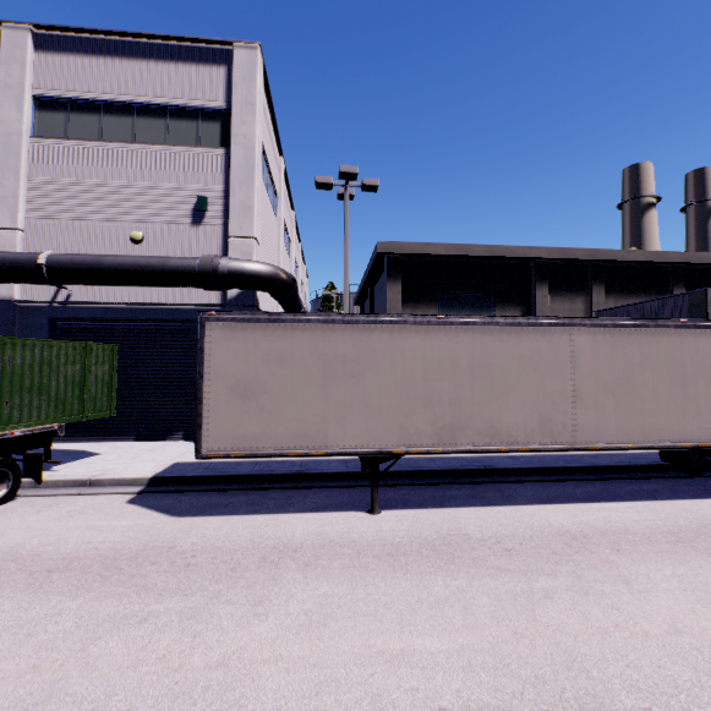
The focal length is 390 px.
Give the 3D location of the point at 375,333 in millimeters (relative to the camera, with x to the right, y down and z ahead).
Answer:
(408, -456, 7950)

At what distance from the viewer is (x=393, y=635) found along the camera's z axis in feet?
14.5

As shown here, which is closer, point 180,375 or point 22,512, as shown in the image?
point 22,512

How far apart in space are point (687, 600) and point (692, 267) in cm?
3066

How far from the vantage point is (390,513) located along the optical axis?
317 inches

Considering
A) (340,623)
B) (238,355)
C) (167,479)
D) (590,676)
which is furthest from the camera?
(167,479)

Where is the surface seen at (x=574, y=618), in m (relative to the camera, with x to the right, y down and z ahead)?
(2.61, 3.12, 4.67)

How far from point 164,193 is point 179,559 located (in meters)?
13.0

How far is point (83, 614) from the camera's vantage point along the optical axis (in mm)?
4892

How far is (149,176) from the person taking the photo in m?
14.4

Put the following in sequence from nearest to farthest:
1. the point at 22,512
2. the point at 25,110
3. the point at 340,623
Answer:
the point at 340,623, the point at 22,512, the point at 25,110

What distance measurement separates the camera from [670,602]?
4946mm

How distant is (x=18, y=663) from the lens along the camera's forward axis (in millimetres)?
4120

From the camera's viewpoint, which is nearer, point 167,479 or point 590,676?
point 590,676

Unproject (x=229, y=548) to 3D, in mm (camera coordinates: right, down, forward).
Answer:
(-2050, 3152, 6569)

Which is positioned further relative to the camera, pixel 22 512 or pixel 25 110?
pixel 25 110

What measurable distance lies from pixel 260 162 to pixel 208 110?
258 centimetres

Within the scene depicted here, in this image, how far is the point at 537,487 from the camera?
9672mm

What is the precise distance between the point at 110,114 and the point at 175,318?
8.01 m

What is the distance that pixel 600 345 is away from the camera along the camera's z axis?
8298 mm

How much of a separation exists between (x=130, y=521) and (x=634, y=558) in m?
8.82

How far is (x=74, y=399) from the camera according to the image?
10.8 metres

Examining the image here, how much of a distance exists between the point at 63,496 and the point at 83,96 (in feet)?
46.0
